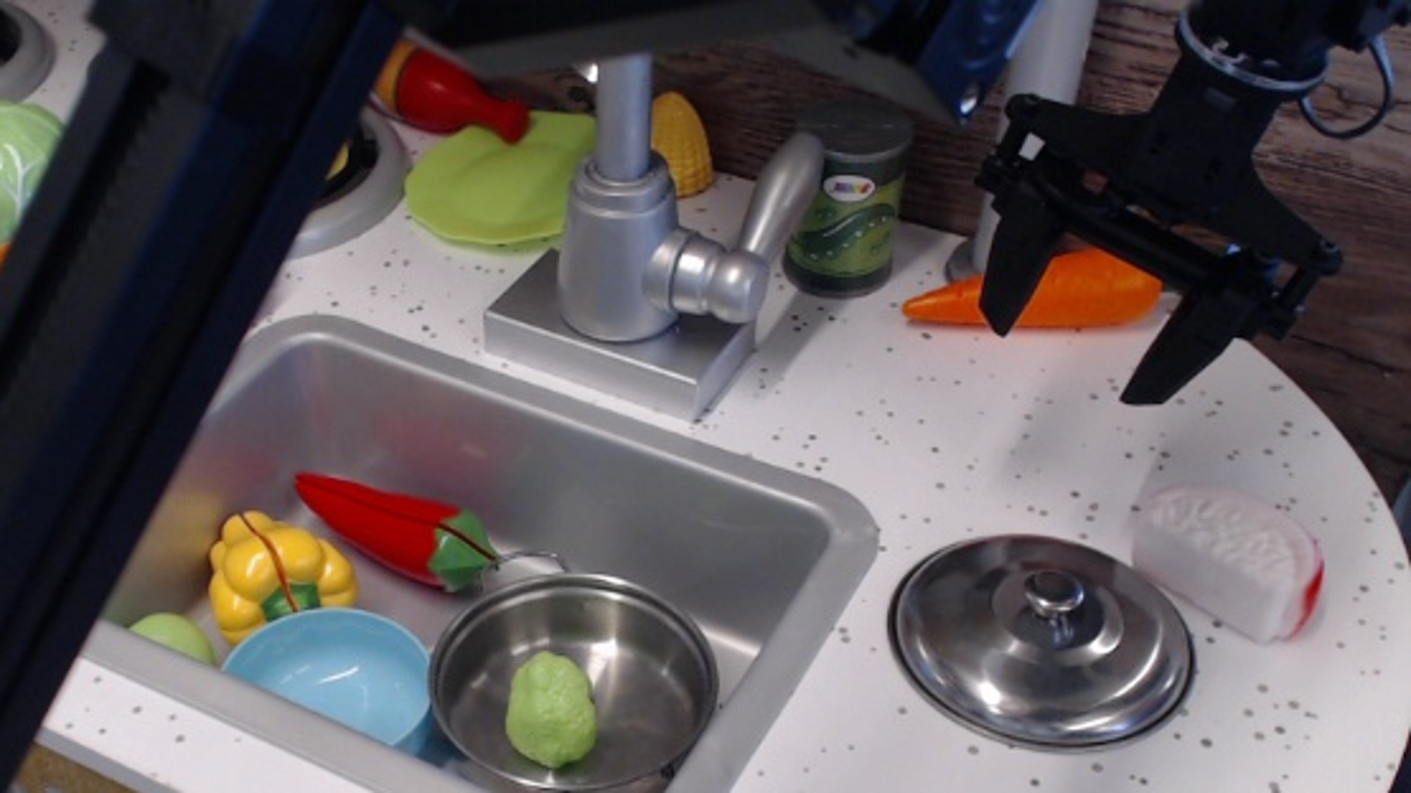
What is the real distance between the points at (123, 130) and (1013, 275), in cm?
36.3
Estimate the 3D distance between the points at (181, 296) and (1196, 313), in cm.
36.2
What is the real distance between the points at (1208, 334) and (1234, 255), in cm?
2.6
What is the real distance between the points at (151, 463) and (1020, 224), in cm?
34.9
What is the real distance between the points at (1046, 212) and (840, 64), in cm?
28.8
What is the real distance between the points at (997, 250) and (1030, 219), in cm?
1.5
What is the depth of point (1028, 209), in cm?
45.0
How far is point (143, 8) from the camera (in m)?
0.153
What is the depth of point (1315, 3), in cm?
37.6
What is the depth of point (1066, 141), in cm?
43.8
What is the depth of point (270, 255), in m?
0.165
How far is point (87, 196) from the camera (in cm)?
15.4
